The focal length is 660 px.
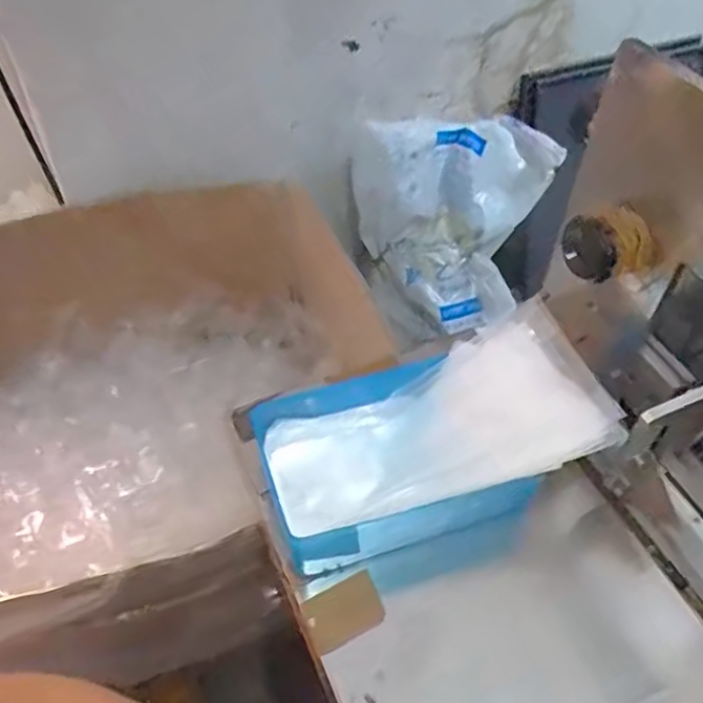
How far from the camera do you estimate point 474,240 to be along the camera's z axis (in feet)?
4.72

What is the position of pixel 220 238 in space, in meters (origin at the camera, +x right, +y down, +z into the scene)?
(-0.173, -0.149, 0.871)

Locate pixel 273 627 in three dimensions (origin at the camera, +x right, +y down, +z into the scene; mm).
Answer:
(-82, 289, 689)

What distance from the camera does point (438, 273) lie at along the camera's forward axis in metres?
1.40

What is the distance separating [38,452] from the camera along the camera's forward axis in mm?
814

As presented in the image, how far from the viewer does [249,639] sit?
2.264 feet

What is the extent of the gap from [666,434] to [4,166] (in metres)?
0.88

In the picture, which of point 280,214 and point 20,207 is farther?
point 20,207

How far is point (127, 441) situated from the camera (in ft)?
2.75

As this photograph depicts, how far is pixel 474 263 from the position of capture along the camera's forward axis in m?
1.49

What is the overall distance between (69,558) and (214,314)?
1.268ft

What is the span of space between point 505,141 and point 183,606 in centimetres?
119.3

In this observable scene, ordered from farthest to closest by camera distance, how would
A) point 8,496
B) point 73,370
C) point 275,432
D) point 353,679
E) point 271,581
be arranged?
1. point 73,370
2. point 8,496
3. point 271,581
4. point 275,432
5. point 353,679

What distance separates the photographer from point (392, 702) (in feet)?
1.43

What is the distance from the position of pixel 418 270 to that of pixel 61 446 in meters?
0.81

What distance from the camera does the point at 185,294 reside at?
93.9 centimetres

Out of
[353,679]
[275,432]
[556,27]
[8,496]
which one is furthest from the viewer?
[556,27]

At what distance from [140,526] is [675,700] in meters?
0.56

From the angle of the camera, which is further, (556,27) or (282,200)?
(556,27)

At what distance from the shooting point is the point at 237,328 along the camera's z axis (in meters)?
0.99

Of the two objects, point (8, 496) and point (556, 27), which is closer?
point (8, 496)

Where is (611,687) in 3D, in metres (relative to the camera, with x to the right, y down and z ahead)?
(0.170, 0.221, 0.433)

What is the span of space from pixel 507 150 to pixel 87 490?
1.14m
